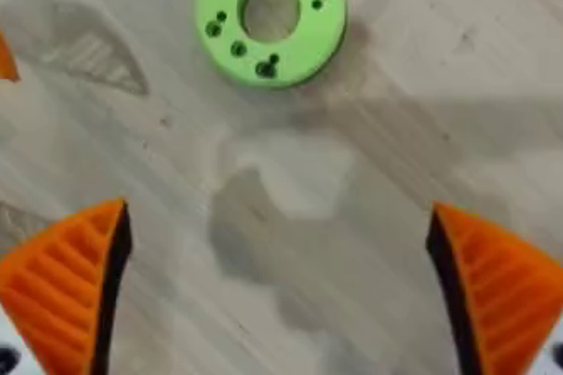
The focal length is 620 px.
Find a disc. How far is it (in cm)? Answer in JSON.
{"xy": [271, 7], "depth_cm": 37.7}
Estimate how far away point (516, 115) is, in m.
0.377
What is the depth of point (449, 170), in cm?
38.5
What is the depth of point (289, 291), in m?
0.406
